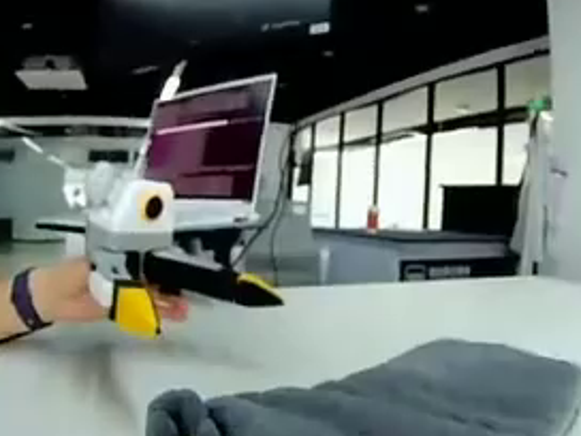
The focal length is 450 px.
which farther point (161, 415) or point (110, 238) - point (110, 238)
which farther point (274, 300) or point (556, 3) - point (556, 3)
which farther point (182, 18) or point (543, 225) - point (543, 225)
point (409, 278) depth estimate - 239.0 centimetres
